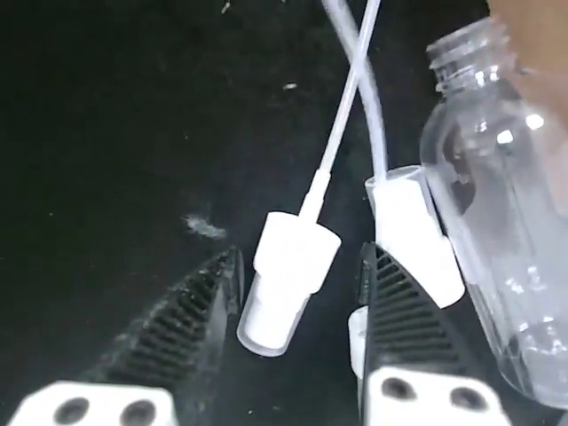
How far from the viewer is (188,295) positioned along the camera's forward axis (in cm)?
10.6

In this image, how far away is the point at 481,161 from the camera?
4.26 inches

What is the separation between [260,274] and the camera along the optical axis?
0.433 feet

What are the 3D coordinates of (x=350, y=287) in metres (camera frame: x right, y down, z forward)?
(0.025, 0.028, 0.142)

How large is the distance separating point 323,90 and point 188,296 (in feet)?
0.248

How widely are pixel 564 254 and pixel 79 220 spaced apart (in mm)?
144

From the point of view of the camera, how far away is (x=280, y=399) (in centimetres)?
14.9

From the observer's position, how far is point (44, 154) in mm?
127

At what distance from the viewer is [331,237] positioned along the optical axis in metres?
0.134

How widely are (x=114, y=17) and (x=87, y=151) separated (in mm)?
41

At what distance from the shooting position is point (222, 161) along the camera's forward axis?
13.1 cm

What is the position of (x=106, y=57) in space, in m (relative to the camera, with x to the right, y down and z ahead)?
(-0.052, -0.046, 0.122)

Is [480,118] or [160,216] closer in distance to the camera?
[480,118]

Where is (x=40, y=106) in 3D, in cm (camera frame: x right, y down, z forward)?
(-7.3, -3.2, 12.4)

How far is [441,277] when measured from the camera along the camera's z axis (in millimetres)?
127

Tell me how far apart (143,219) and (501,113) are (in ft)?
0.361

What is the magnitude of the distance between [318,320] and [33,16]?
0.133m

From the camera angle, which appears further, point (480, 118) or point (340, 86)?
point (340, 86)

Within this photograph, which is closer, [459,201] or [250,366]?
[459,201]

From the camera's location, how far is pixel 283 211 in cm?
13.5

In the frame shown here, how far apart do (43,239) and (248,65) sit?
3.42 inches
